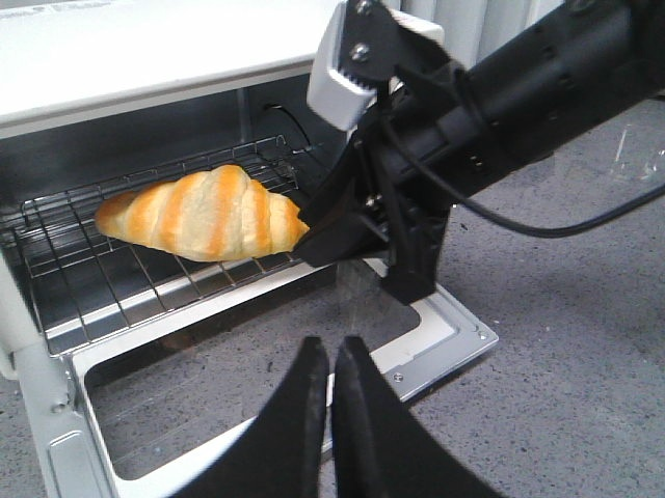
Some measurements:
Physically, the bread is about 5.5 in in length.
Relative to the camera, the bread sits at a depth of 12.9 in.
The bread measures 2.4 in across.
